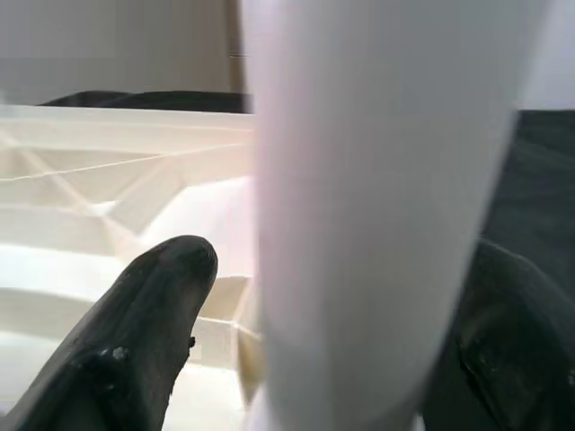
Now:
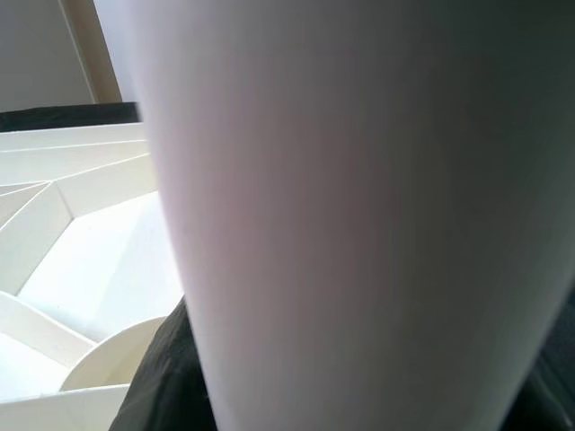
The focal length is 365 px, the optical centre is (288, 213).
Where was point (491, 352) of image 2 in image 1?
out of view
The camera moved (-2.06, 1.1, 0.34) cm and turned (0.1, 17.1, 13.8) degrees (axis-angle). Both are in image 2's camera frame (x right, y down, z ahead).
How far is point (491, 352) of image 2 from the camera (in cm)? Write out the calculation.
Same point in image 1: out of view, so can't triangulate
Estimated depth ~ 6.0 cm
